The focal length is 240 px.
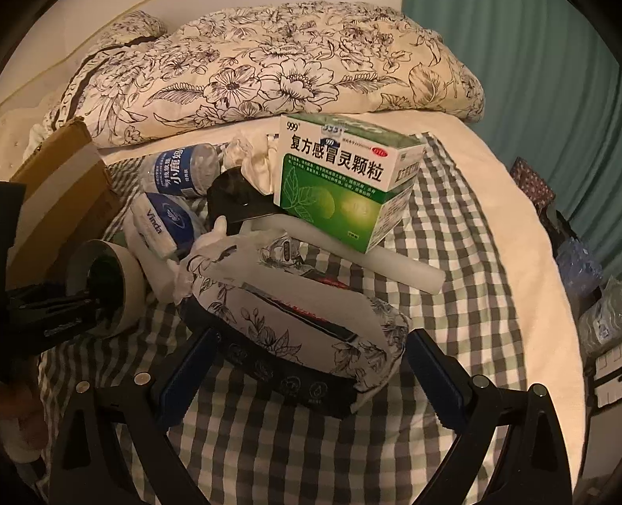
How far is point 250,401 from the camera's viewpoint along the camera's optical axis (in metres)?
0.131

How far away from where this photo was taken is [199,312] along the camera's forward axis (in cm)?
12.1

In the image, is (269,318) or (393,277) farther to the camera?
(393,277)

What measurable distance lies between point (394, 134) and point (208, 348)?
0.177 metres

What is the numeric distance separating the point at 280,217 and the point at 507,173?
1.165ft

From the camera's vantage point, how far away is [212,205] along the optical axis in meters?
0.205

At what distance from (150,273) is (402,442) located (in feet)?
0.701

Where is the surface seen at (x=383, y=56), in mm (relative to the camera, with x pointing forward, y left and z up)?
(344, -138, 382)

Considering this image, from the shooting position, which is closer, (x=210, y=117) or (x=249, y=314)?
(x=249, y=314)

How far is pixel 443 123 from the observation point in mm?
381

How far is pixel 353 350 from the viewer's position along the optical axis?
0.101 metres

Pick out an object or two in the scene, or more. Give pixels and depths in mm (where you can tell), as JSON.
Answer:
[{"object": "checked cloth", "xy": [431, 240], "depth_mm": 197}, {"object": "floral pillow", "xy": [273, 70], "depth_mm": 331}, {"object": "teal curtain", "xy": [530, 74]}, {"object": "green medicine box", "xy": [344, 177], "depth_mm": 148}, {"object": "blue-labelled bottle", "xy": [182, 173], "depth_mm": 223}, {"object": "Vinda tissue pack", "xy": [163, 224], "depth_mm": 150}]

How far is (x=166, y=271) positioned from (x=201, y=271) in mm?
50

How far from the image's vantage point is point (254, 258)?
0.134 meters

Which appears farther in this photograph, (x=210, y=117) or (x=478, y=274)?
(x=210, y=117)

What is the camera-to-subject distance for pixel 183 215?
0.175 metres

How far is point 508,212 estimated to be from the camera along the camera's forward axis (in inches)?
8.72

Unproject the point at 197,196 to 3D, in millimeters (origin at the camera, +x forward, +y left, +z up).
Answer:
(255, 130, 65)
